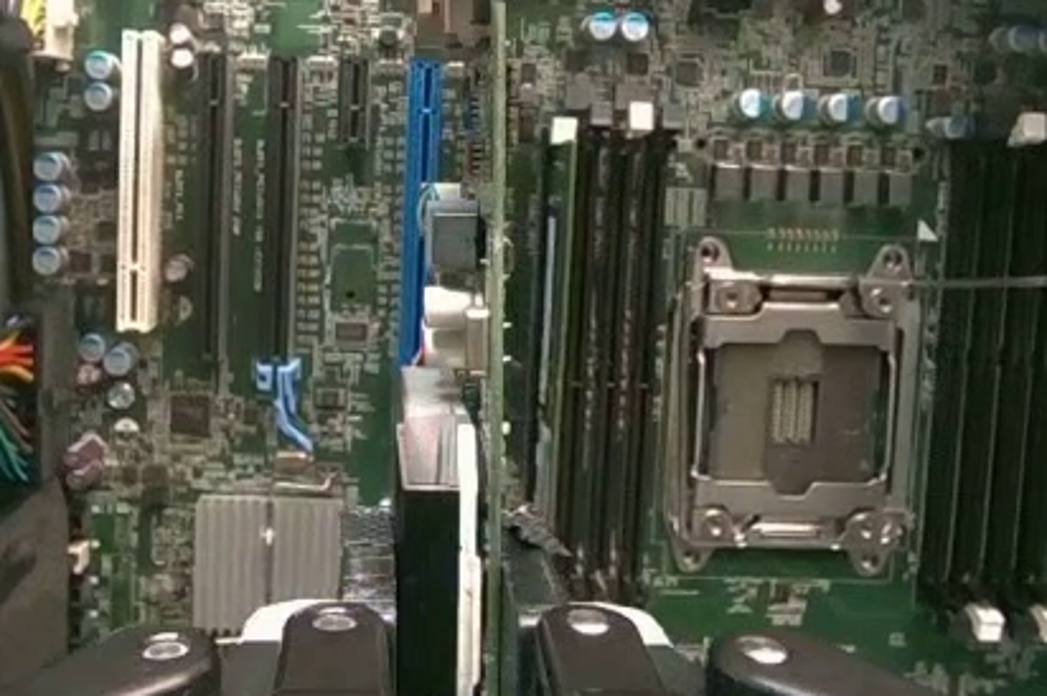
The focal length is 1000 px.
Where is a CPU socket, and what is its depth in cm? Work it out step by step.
Position in the image: (791, 405)
Edges: (787, 546), (798, 274)
Apparent size = sqrt((798 - 787)^2 + (546 - 274)^2) = 272 px
True size ≈ 8.3 cm
Distance from the camera = focal length * true size / apparent size = 1000 * 8.3 / 272 = 30.5 cm
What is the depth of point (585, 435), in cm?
30.0
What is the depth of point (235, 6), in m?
0.294
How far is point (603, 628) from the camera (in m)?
0.108
